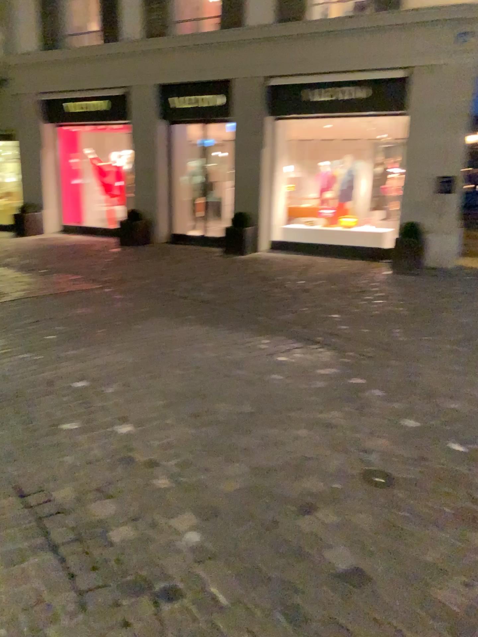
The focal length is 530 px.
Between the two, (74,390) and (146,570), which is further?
(74,390)

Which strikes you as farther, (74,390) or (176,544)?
(74,390)

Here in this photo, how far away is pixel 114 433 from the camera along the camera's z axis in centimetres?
277

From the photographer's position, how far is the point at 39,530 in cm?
201

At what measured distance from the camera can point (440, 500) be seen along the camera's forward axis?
222 cm

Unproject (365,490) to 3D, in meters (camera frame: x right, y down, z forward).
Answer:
(0.55, 0.77, 2.28)

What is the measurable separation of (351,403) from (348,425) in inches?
12.7

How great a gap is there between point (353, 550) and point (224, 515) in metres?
0.51

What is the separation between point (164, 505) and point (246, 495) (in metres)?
0.34

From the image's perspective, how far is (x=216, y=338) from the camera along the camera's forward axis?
4.46m

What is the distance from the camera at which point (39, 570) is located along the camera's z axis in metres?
1.80

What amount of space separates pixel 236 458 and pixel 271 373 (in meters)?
1.20

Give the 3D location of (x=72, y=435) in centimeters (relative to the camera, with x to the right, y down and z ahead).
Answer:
(-87, 65, 275)

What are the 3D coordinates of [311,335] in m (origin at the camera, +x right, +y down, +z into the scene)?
(0.64, 0.21, 4.61)

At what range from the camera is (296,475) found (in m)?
2.38

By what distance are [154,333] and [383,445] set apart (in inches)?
95.6

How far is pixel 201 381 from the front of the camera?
349cm

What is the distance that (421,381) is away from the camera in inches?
142

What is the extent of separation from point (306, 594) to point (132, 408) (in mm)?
1643

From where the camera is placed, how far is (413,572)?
5.90 feet
